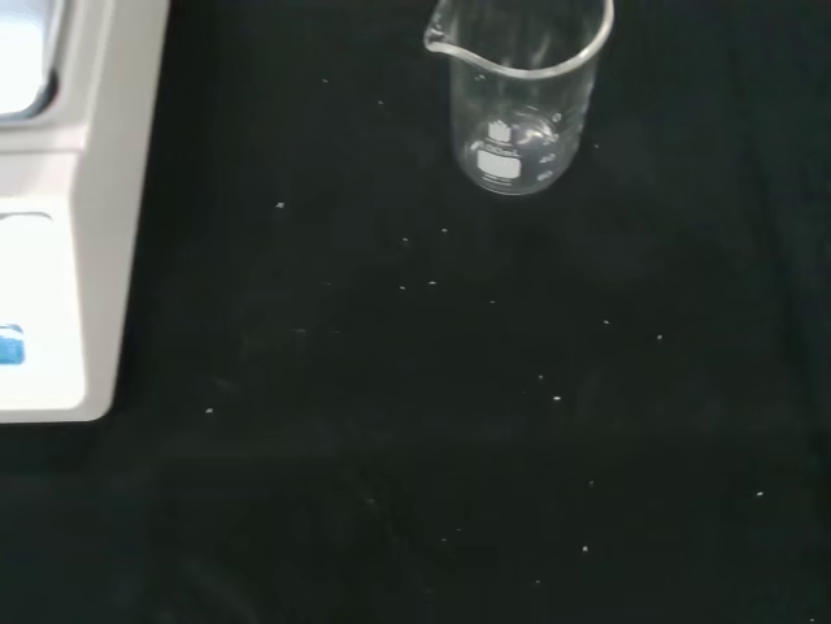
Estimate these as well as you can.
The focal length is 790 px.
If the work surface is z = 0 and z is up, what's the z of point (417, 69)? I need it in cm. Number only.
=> 0
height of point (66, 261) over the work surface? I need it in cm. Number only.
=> 4
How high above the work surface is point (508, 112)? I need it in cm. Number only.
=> 5
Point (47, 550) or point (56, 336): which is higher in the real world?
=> point (56, 336)
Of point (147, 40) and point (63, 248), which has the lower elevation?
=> point (147, 40)
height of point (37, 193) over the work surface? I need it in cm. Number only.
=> 5
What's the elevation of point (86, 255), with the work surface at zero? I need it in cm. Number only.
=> 4
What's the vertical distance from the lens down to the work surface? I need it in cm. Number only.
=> 28
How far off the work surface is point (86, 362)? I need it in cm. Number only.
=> 3
